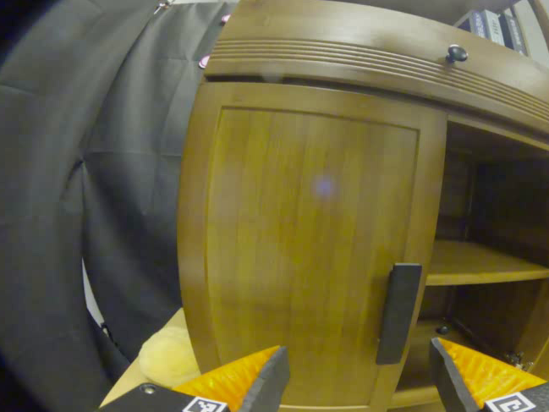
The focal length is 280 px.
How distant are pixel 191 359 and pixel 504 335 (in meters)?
0.695

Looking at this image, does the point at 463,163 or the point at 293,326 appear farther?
the point at 463,163

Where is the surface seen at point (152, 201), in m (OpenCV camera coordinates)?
(-0.434, -0.019, 0.885)

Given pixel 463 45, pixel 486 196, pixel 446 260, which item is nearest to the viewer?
pixel 463 45

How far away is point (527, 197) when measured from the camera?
372mm

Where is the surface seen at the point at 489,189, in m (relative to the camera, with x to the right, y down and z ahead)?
(0.532, -0.052, 0.522)

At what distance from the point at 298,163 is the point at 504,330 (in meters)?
0.592

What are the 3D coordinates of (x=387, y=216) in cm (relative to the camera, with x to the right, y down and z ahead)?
(12.7, 1.3, 28.6)

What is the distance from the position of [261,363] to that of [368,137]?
267mm

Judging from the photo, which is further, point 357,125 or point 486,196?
point 486,196

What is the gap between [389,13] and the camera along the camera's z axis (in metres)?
0.267

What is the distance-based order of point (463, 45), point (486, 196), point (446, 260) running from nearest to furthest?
point (463, 45)
point (446, 260)
point (486, 196)

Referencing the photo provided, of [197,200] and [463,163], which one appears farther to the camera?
[463,163]

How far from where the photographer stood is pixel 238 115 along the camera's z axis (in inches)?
11.65

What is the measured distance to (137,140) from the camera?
876 mm

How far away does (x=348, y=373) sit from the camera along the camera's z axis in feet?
1.038

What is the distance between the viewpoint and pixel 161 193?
88.8 centimetres

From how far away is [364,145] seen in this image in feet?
0.926

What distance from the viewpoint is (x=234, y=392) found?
0.097 m

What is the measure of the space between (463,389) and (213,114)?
1.134 feet

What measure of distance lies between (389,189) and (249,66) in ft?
0.784

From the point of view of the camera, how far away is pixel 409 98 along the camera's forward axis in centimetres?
27.6

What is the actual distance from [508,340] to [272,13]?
2.667 feet
